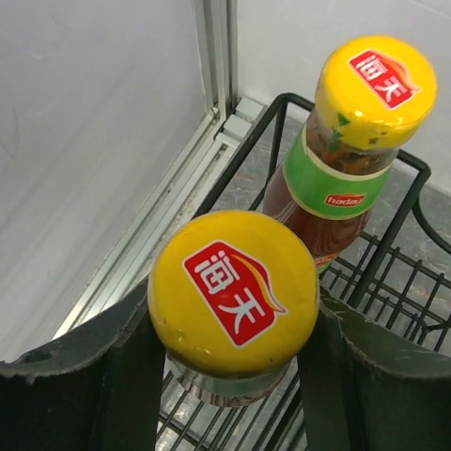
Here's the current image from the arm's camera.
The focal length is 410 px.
**Question:** In the picture, would the yellow cap at pixel <233, 277> be moved right or left to get to the yellow-capped sauce bottle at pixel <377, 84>?
A. left B. right
**Answer:** B.

**Question:** Is the yellow cap at pixel <233, 277> less wide than 6 cm?
A. No B. Yes
**Answer:** B.

**Question:** with the yellow cap at pixel <233, 277> as reference, is the yellow-capped sauce bottle up or down in the image
A. up B. down
**Answer:** A.

